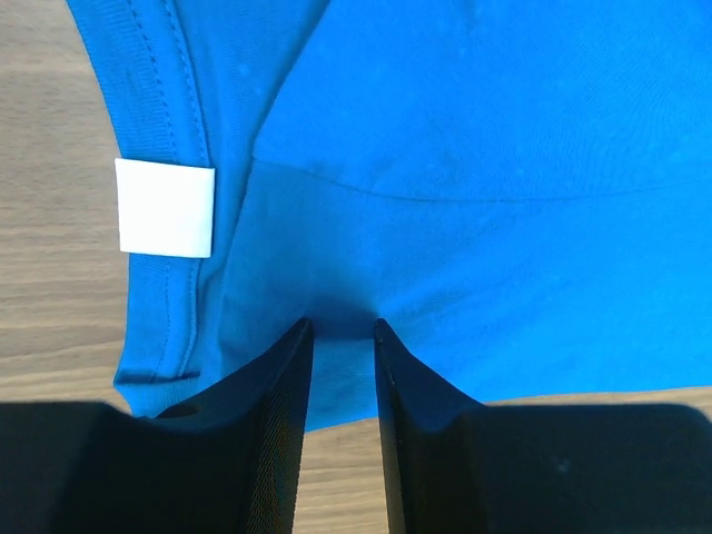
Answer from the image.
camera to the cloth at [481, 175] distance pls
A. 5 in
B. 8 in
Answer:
A. 5 in
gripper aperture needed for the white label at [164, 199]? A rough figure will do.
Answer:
1 in
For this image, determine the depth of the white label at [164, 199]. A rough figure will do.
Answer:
5 in
